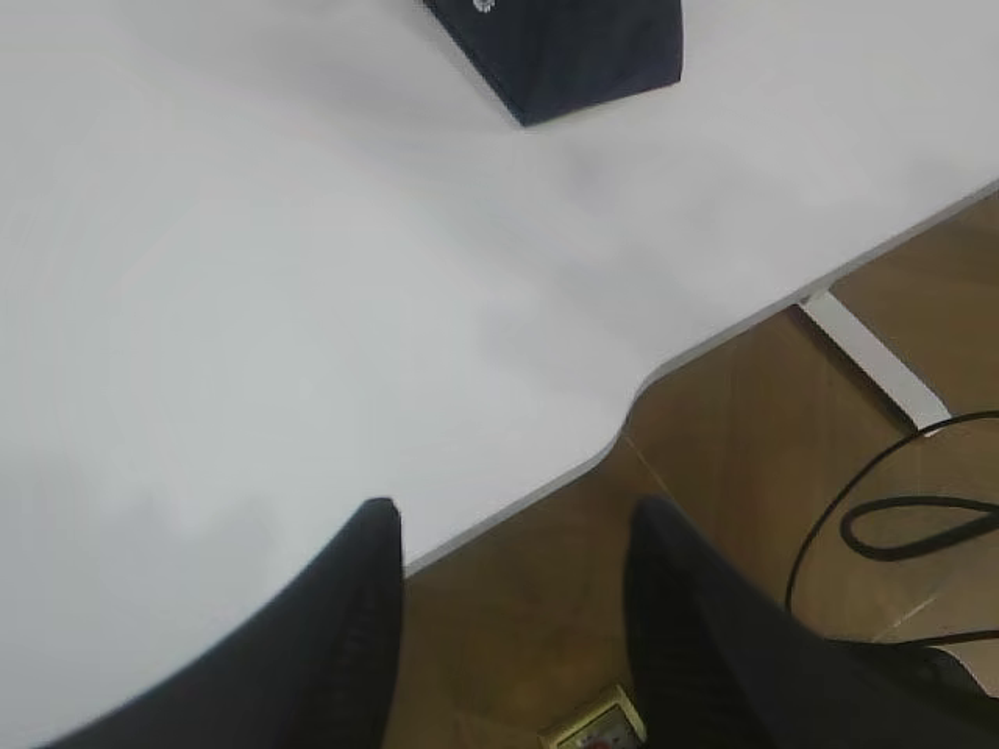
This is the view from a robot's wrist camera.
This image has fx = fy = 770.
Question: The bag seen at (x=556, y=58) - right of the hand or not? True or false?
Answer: true

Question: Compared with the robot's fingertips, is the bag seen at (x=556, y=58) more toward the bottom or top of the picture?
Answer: top

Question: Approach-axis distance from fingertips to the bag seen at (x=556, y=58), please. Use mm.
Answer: 422

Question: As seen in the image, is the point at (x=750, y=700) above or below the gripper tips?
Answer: below

